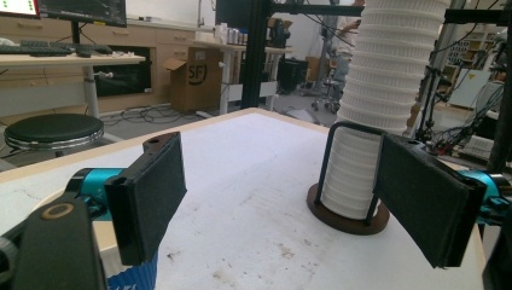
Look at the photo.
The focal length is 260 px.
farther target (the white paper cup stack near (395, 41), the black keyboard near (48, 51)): the black keyboard
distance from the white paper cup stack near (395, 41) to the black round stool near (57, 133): 44.9 inches
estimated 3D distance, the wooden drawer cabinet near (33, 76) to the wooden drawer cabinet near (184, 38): 58.8 inches
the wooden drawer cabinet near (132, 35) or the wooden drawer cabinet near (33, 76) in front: the wooden drawer cabinet near (33, 76)
